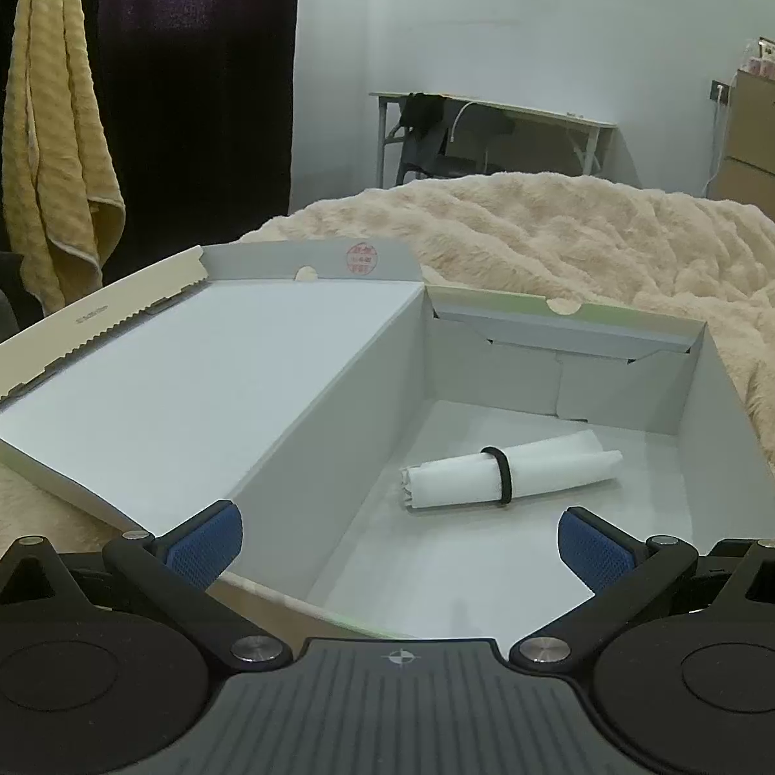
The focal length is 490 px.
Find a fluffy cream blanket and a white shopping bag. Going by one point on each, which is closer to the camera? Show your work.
Fluffy cream blanket: pixel (643, 258), depth ≈ 73.8 cm
White shopping bag: pixel (563, 467), depth ≈ 35.3 cm
Depths: 35.3 < 73.8
Answer: white shopping bag
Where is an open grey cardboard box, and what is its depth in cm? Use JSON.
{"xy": [733, 400], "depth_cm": 28.4}
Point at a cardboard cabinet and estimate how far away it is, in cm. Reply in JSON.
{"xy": [772, 154], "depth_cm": 116.9}
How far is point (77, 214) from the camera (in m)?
0.868
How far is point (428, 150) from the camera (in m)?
1.801
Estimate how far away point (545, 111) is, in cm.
157.1
